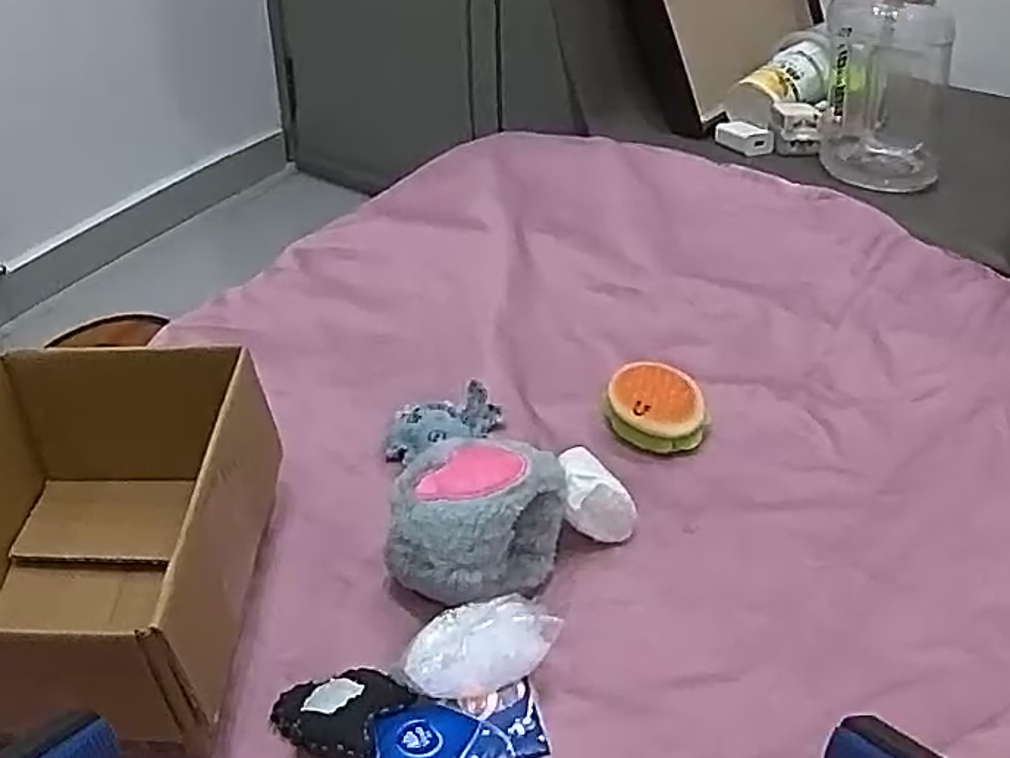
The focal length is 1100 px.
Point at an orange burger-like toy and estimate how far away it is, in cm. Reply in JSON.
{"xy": [658, 407], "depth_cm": 63.2}
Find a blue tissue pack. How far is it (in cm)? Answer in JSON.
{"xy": [467, 748], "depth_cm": 45.2}
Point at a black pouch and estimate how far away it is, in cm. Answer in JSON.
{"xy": [335, 716], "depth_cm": 47.8}
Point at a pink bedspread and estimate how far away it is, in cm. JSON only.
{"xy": [952, 547], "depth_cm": 54.7}
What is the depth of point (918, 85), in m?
0.893
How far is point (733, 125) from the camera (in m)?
1.042
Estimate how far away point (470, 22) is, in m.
1.618
